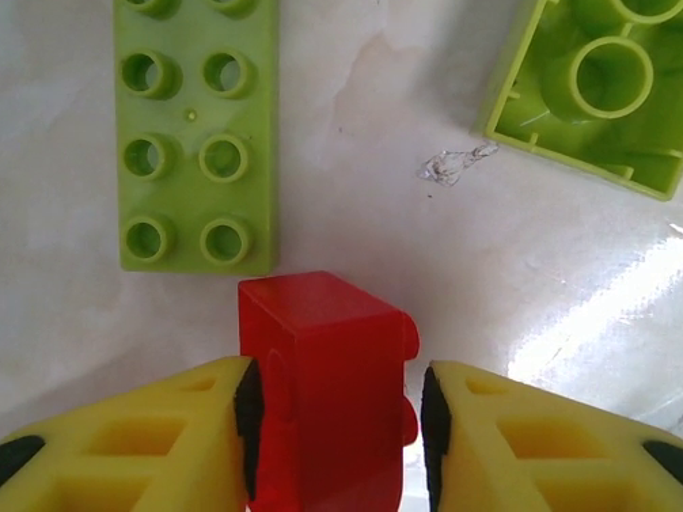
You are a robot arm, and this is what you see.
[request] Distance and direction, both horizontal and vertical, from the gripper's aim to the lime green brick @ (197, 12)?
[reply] left by 1 inch / up by 2 inches
